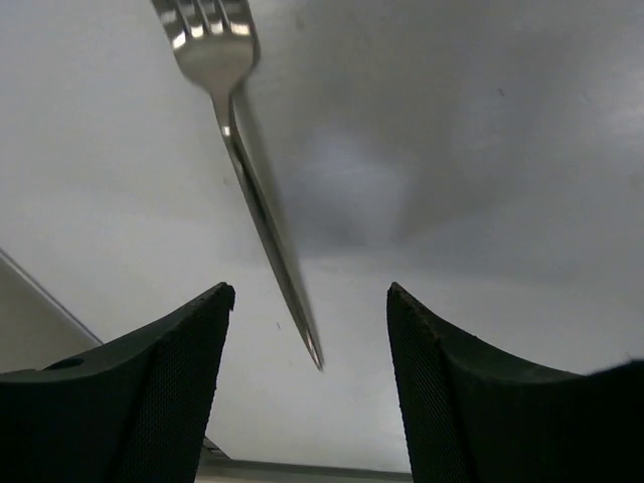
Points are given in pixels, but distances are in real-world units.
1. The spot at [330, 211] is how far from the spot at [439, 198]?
4.2 centimetres
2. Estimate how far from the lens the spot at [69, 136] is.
15.5 centimetres
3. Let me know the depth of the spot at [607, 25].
10.0 centimetres
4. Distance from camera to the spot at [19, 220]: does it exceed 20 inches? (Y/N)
N
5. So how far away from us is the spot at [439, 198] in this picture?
14.4 centimetres
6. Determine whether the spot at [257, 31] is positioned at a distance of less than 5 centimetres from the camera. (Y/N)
N
